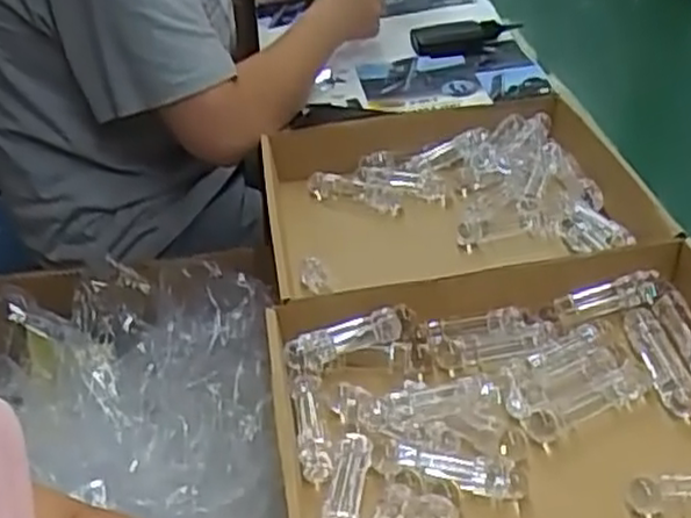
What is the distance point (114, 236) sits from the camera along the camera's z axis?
41.15 inches

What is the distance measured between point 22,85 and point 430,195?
0.501 m

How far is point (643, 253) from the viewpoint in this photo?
23.26 inches

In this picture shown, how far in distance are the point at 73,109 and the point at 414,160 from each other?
41.6 centimetres

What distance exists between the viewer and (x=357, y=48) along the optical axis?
111.2 cm

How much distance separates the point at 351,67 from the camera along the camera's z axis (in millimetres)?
1053

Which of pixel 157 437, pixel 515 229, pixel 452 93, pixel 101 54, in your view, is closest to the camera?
pixel 515 229

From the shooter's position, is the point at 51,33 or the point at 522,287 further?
the point at 51,33

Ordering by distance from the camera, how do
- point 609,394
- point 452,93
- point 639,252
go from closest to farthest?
point 609,394 → point 639,252 → point 452,93

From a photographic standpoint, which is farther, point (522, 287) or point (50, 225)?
point (50, 225)

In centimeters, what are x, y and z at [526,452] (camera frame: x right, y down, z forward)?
(11.4, 12.1, 50.8)

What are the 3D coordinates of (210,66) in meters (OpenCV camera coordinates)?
(-0.137, -0.196, 0.839)

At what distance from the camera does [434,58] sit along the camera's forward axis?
1.082 meters

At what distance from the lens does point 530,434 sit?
0.516m

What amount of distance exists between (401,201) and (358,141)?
0.106 meters

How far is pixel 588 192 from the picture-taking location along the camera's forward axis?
73.9cm

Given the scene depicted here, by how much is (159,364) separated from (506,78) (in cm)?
56.0

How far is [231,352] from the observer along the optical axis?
2.575ft

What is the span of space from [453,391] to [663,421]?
14.0cm

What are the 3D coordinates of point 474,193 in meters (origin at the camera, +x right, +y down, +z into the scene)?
(0.123, -0.062, 0.771)

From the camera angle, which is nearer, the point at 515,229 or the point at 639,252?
the point at 639,252

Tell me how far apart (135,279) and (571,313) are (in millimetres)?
485

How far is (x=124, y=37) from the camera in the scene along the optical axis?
0.843 m
